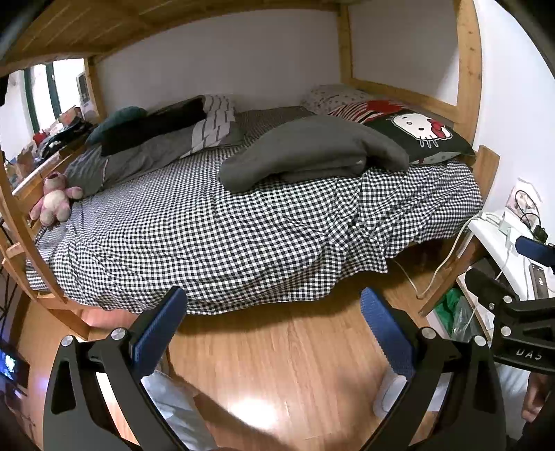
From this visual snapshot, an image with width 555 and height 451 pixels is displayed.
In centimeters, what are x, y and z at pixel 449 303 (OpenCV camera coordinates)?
(64.4, 26.6, 55.2)

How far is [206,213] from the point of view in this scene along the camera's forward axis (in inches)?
21.88

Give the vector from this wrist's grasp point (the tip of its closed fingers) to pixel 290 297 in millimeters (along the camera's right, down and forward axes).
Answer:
(47, 167, 489)

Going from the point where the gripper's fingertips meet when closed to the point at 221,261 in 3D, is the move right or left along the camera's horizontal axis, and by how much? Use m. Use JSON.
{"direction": "left", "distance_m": 0.131}

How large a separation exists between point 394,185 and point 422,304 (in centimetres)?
59.4

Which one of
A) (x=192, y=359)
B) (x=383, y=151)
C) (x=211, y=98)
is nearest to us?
(x=383, y=151)

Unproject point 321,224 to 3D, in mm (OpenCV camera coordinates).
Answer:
(122, -15, 541)

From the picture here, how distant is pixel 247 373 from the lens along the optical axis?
66.2 cm

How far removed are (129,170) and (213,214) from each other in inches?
23.86

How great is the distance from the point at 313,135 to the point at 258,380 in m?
0.83

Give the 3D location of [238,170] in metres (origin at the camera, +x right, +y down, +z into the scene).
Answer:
(-0.095, -0.160, 0.546)

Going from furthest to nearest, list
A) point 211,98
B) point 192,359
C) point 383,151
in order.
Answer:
point 211,98
point 192,359
point 383,151

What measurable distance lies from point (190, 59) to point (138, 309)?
5.364ft

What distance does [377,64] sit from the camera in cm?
96.3

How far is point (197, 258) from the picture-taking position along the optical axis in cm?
51.0

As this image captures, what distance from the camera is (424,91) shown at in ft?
2.33

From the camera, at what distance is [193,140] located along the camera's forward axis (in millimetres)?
865

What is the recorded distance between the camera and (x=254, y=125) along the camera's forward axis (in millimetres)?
1105

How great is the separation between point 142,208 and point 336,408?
37.56 inches

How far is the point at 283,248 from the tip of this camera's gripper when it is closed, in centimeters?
38.8

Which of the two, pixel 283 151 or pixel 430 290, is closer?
pixel 283 151

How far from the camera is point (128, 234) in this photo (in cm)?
51.9

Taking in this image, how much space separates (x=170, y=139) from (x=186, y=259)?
66.1 centimetres

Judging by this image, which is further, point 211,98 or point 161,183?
point 211,98

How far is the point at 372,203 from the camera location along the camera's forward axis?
1.815 ft

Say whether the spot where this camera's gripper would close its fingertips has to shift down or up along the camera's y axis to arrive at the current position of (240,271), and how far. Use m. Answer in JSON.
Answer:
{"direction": "down", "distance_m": 0.063}

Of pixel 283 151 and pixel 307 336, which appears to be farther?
pixel 307 336
